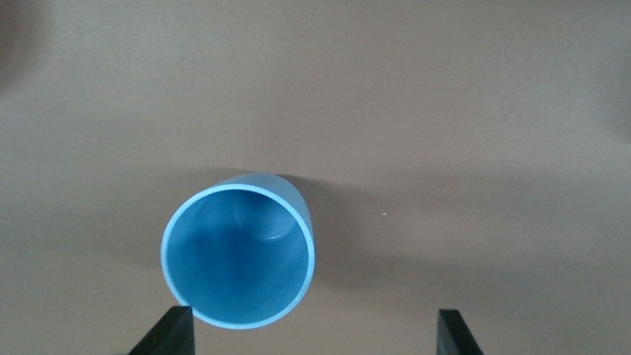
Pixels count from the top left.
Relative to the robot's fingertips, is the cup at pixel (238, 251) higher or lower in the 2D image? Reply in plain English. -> The cup at pixel (238, 251) is higher in the 2D image.
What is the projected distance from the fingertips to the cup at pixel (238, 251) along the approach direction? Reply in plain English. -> Looking down the gripper's axis, the fingertips are behind the cup at pixel (238, 251) by 12.9 centimeters.
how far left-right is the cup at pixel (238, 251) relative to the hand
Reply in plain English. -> Relative to the jaws, the side-to-side position of the cup at pixel (238, 251) is 6.5 centimeters left.
